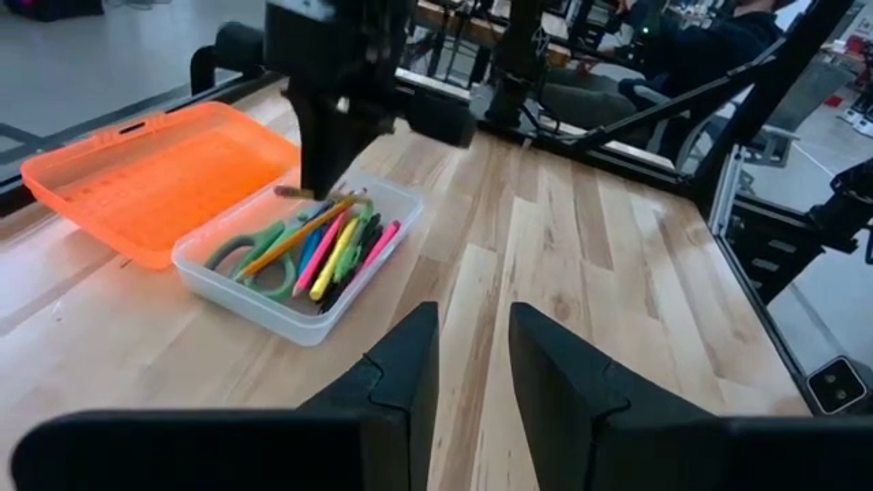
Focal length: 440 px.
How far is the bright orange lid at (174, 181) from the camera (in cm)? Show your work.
Actual size: about 21.5 cm
Edges: (75, 222), (284, 137)
Size in pixels = sqrt((284 - 75)^2 + (222 - 137)^2) = 226 px
Depth = focal length * actual size / size in pixels = 440 * 21.5 / 226 = 41.9 cm
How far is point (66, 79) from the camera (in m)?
2.214
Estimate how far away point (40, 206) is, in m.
0.367
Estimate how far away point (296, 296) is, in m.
0.352
